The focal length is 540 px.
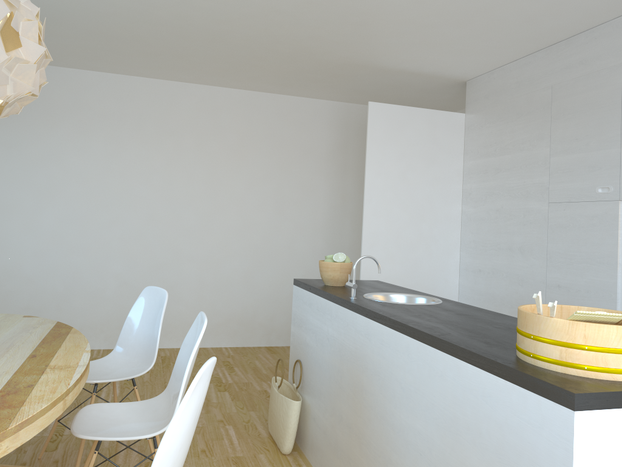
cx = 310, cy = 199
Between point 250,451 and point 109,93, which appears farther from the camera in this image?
point 109,93

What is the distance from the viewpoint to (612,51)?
134 inches

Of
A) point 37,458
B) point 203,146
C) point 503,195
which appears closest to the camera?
point 37,458

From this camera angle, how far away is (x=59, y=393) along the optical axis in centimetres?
171

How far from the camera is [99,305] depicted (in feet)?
17.1

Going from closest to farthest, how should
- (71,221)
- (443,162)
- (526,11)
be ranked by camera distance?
1. (526,11)
2. (443,162)
3. (71,221)

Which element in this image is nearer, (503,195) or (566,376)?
(566,376)

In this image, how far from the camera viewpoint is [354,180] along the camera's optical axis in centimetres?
605

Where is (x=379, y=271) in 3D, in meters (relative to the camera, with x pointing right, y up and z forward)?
(0.35, -0.36, 2.72)

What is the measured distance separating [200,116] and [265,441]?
341 centimetres

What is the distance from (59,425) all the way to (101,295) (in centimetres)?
206

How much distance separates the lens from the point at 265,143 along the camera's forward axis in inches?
227

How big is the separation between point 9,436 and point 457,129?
14.1 ft

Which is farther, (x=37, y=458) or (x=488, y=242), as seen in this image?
(x=488, y=242)

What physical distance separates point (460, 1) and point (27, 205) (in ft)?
13.8

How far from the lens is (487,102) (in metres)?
4.63

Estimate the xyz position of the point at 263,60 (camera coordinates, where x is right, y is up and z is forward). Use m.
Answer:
(-0.41, 1.20, 4.65)

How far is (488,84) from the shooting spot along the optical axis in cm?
463

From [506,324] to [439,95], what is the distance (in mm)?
3771

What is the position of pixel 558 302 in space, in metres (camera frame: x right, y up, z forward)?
(1.70, -0.71, 3.70)

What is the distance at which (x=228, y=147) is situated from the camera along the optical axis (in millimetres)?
5646

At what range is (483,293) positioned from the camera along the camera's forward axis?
4.51m

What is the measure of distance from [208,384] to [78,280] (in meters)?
4.12
